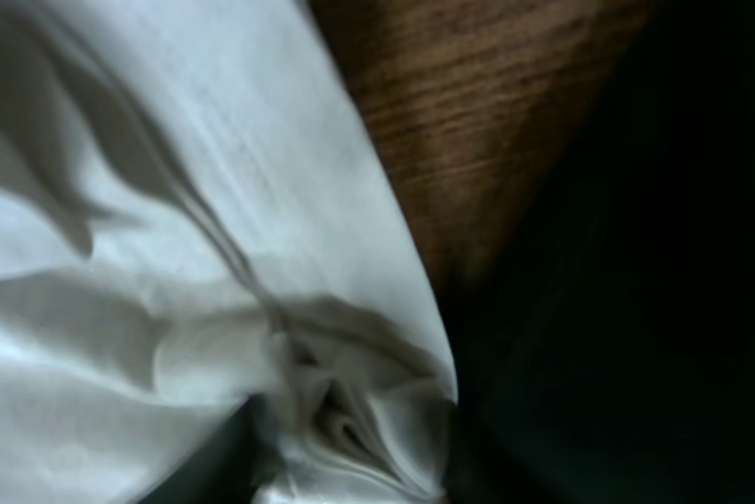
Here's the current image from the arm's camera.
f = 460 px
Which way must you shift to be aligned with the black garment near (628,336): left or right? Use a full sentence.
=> In the photo, the black garment near (628,336) is found to the right of the gripper.
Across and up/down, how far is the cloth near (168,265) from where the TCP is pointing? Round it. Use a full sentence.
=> The horizontal and vertical correction to target the cloth near (168,265) is 4 centimeters to the left and 3 centimeters up.
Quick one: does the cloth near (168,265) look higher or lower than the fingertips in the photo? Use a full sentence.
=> In the photo, the cloth near (168,265) appears higher than the fingertips.
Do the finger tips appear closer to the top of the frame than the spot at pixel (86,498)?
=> Yes.
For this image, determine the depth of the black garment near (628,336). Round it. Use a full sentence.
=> The estimated depth of the black garment near (628,336) from the camera is 9 centimeters.
